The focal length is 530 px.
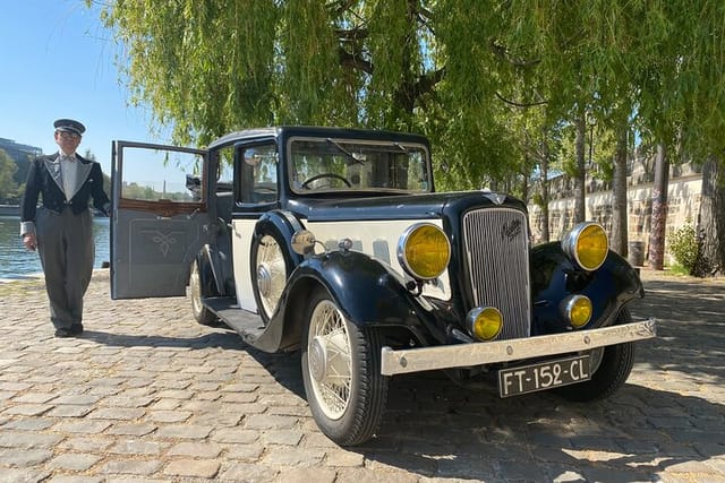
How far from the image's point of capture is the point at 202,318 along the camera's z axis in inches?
231

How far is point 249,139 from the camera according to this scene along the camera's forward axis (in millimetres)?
4543

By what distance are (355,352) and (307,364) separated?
24.1 inches

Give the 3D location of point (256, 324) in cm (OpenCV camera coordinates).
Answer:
(-82, 64, 412)

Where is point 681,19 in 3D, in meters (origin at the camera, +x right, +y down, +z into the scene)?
(2.45, -1.70, 4.08)

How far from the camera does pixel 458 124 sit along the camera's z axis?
678 cm

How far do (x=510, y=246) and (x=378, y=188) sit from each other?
163 cm

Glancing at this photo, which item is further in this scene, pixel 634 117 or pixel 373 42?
pixel 373 42

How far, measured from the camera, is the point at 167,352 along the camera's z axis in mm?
4770

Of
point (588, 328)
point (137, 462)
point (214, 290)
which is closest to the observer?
point (137, 462)

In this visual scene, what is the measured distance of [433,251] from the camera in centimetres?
282

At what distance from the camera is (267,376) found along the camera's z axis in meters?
4.10

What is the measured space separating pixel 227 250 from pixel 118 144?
4.76 ft

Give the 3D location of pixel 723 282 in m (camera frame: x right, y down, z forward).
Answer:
(6.88, 0.78, 10.13)

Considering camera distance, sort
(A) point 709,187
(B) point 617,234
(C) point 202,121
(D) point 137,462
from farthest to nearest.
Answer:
1. (B) point 617,234
2. (A) point 709,187
3. (C) point 202,121
4. (D) point 137,462

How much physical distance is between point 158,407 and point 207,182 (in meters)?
2.70

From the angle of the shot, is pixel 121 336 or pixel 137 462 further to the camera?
pixel 121 336

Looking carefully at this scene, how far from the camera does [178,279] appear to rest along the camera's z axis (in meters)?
5.57

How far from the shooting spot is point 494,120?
6891mm

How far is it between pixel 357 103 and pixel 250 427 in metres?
5.27

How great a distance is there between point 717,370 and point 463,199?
301 centimetres

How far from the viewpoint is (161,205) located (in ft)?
17.9

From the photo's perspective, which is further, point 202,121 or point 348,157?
point 202,121
